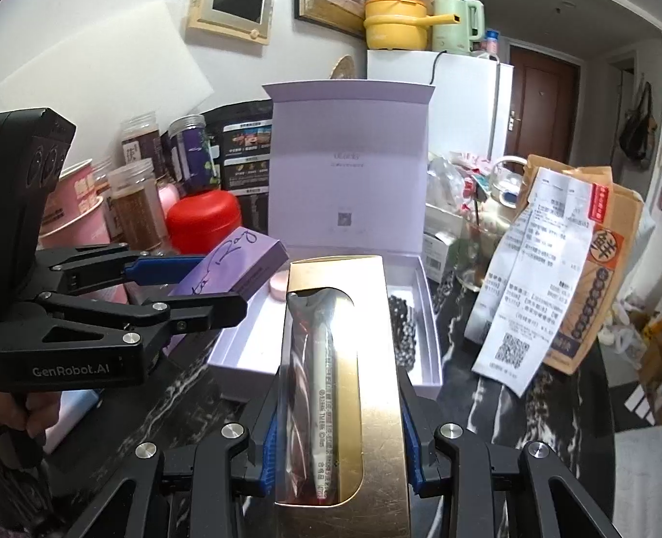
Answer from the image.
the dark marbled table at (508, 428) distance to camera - 0.237 metres
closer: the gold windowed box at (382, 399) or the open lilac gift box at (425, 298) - The gold windowed box
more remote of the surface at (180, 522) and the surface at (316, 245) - The surface at (316, 245)
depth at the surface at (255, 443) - 0.072 metres
